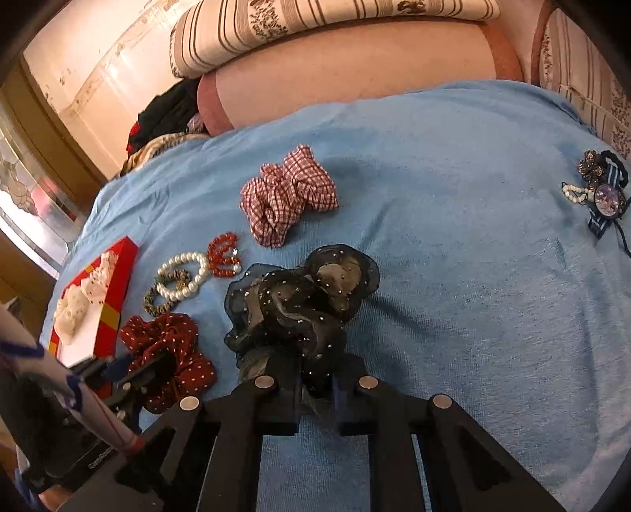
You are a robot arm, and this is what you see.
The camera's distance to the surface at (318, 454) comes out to 108 mm.
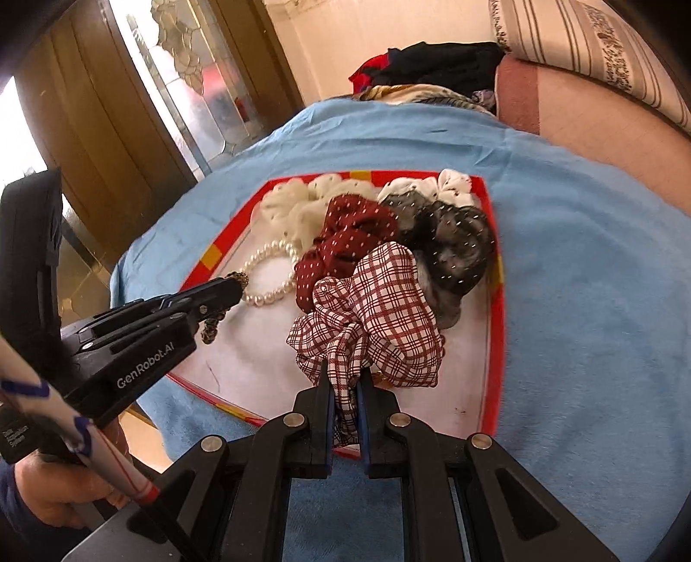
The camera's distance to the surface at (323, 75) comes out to 861 mm.
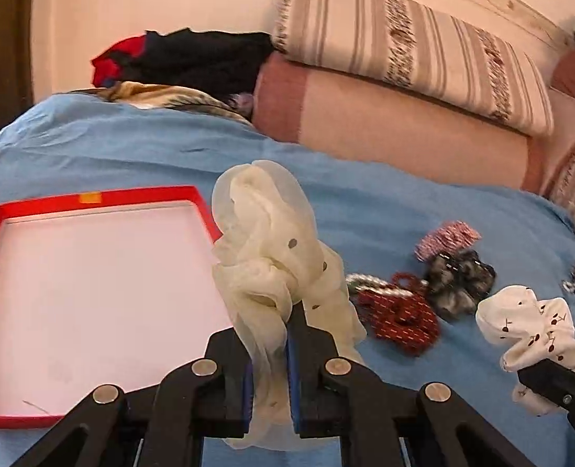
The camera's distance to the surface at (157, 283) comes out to 283 mm.
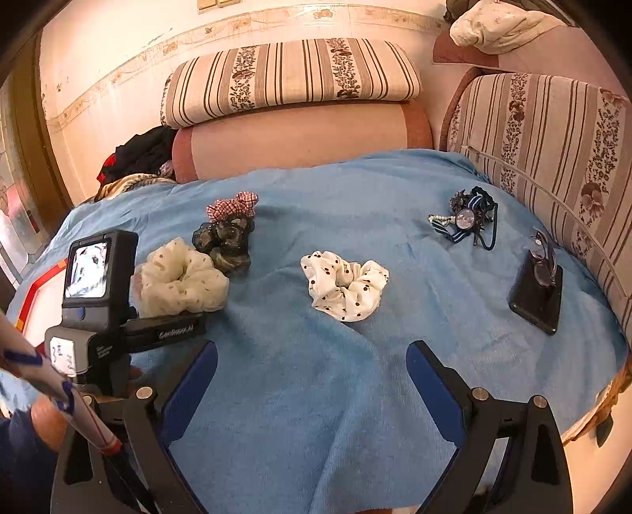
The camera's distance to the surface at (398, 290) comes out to 255 mm.
